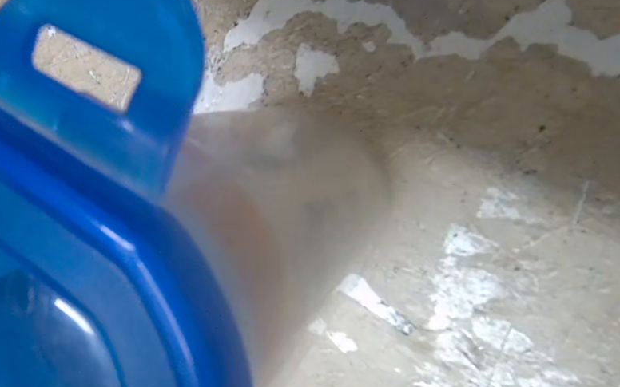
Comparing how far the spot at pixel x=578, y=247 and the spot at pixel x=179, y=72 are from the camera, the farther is the spot at pixel x=578, y=247.
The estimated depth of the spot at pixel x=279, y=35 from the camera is 0.21 m.
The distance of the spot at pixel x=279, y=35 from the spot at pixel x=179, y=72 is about 0.15 m.
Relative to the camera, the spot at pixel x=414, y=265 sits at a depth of 0.21 m.
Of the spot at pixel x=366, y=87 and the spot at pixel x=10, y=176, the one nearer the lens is the spot at pixel x=10, y=176.
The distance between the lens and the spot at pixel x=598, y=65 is 0.18 m.
